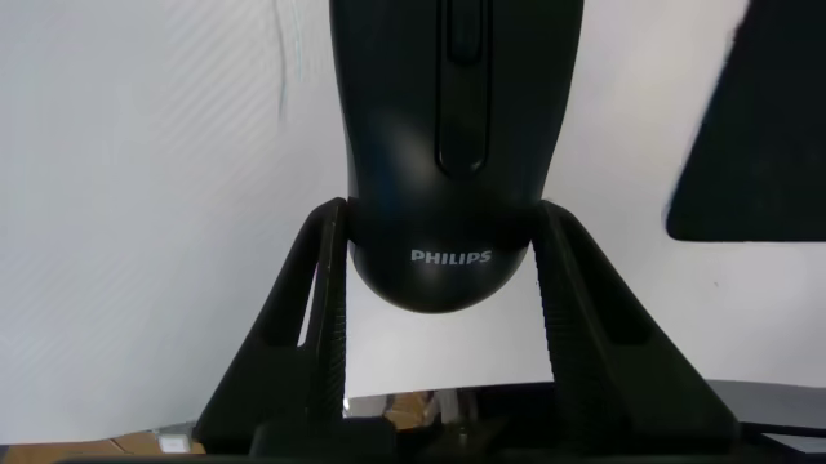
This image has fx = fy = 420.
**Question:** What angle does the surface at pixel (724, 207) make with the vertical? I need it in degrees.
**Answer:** approximately 89 deg

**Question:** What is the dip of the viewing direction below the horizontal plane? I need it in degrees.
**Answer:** approximately 62 deg

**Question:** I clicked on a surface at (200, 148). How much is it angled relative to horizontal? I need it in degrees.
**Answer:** approximately 0 deg

